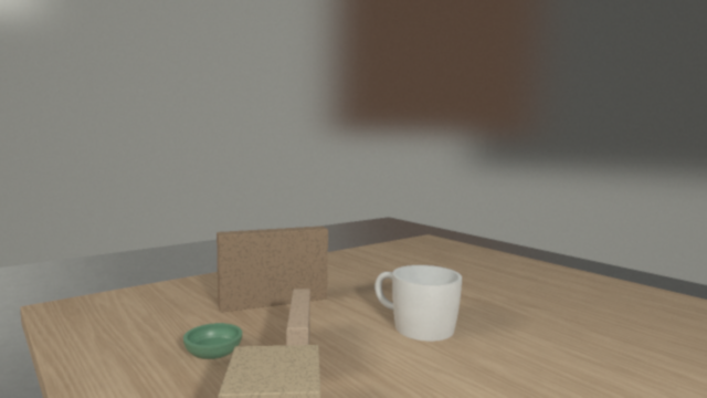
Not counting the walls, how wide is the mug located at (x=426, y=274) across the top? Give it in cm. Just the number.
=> 9
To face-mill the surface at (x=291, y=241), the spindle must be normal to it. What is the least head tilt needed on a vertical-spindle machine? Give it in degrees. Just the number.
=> 90
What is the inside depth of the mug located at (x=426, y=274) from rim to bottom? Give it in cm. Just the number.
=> 8
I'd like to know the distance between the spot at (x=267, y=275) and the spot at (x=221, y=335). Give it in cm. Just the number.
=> 13
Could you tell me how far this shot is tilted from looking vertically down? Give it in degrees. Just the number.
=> 82
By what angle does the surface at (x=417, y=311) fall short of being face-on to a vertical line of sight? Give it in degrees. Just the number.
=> 85
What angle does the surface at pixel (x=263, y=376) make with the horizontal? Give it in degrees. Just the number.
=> 0
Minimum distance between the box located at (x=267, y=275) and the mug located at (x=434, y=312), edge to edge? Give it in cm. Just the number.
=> 9
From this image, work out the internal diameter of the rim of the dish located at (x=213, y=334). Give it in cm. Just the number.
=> 6
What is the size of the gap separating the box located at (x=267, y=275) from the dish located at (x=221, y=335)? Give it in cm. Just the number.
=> 9
